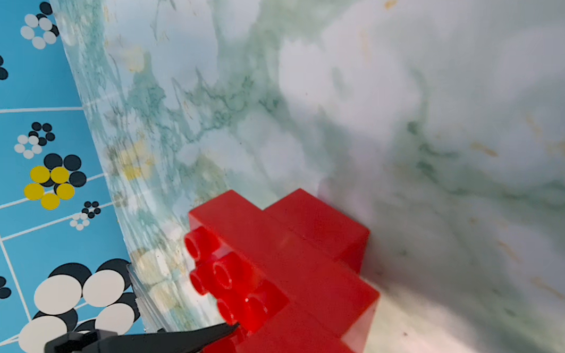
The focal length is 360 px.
Of the spot at [310, 197] and the stepped lego assembly at [308, 290], which one is farther from the camera? the spot at [310, 197]
What's the distance from my viewpoint to the spot at [515, 28]? 7.0cm
is the camera less than 23cm away from the spot at [117, 126] no
Please determine how far apart the spot at [335, 53] and the stepped lego assembly at [308, 290] are. 6.3cm
i need the depth for the spot at [335, 53] 10.7cm
Work out which of the spot at [110, 98] and the spot at [272, 109] is closer to the camera. the spot at [272, 109]
What's the depth of the spot at [6, 332] in this frame? 59.8cm
